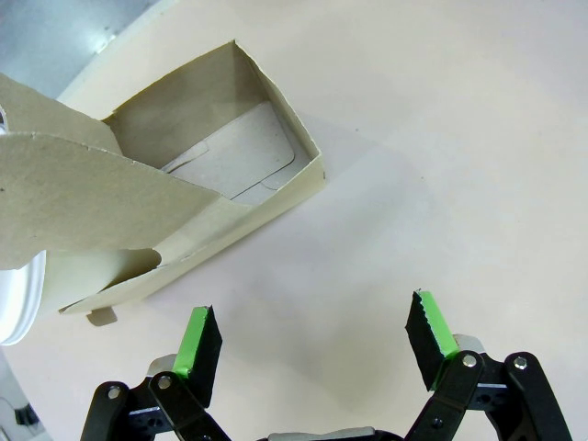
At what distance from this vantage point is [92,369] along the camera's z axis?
0.260 meters

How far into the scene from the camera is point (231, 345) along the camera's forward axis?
24.2 cm

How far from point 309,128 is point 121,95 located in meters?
0.183

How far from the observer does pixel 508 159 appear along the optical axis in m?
0.218

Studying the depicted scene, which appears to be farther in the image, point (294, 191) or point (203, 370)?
point (294, 191)

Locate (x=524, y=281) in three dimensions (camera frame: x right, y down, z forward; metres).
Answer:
(0.177, 0.043, 0.212)

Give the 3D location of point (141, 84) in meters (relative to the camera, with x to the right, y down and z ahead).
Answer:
(-0.140, -0.129, 0.266)

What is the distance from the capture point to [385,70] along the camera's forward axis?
0.771 ft

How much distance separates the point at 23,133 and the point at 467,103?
0.901 ft

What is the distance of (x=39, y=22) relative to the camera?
1465 mm

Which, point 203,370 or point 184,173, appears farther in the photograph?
point 184,173

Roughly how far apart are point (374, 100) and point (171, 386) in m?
0.227

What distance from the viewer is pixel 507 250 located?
8.49 inches

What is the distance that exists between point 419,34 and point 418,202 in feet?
0.469

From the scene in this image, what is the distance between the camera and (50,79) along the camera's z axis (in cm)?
140.0

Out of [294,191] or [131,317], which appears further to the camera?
[131,317]

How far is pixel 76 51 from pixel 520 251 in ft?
6.727

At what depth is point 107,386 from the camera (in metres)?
0.085

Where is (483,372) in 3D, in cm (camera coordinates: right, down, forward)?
(5.9, 4.6, 8.6)

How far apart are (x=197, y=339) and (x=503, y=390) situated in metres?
0.105

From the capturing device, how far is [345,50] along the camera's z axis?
0.788 feet
